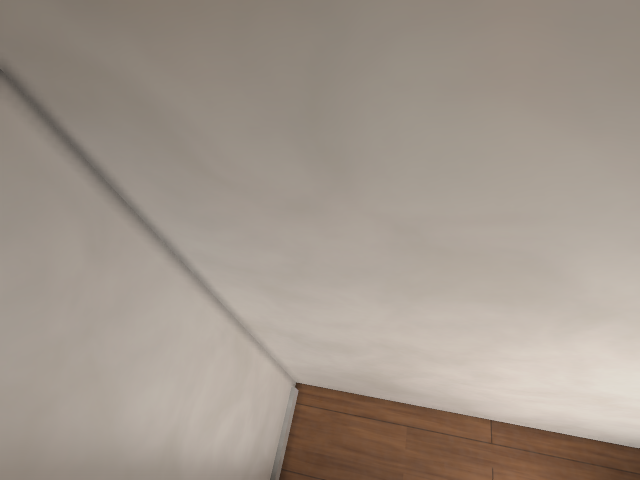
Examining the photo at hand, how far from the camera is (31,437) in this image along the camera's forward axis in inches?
27.44

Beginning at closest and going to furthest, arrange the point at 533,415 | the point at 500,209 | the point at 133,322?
the point at 500,209
the point at 133,322
the point at 533,415

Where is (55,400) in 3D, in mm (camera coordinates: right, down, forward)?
(-534, 324, 739)

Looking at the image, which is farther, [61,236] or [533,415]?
[533,415]

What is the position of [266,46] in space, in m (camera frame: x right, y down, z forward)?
(-0.067, -0.243, 0.461)

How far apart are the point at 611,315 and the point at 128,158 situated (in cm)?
112.4

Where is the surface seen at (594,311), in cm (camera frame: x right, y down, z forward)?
(64.6, 16.8, 86.2)

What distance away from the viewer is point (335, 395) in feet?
8.152

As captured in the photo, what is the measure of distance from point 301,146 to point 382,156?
0.432ft

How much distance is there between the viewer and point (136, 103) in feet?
1.938

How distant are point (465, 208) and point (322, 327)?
2.864 feet

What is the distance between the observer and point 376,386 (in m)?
2.122

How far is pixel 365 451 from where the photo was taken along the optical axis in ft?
7.494

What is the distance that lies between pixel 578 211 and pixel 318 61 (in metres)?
0.477

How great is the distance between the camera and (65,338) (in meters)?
0.748

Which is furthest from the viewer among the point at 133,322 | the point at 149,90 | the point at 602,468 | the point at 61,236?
the point at 602,468

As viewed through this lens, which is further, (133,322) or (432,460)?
(432,460)

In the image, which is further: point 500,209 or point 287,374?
point 287,374

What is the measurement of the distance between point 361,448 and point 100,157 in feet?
7.402

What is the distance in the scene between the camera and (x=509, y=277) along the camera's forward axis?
2.657 feet

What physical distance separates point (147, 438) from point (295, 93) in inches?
40.62

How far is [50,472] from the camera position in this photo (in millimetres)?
744

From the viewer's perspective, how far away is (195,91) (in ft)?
1.788
